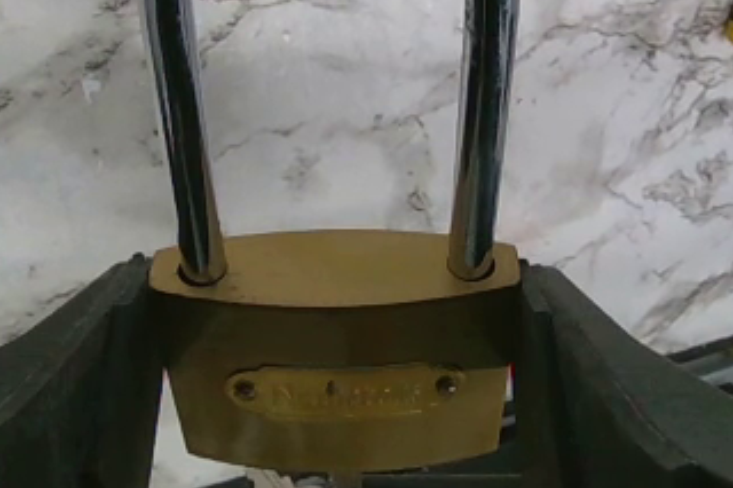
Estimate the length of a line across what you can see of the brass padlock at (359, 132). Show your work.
Physical span ≈ 4.6 cm
Edge pixels: (166, 132), (502, 132)
Span in pixels = 502 - 166 = 336 px
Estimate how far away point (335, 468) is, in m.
0.16
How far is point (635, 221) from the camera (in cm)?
46.9
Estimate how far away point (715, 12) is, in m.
0.44
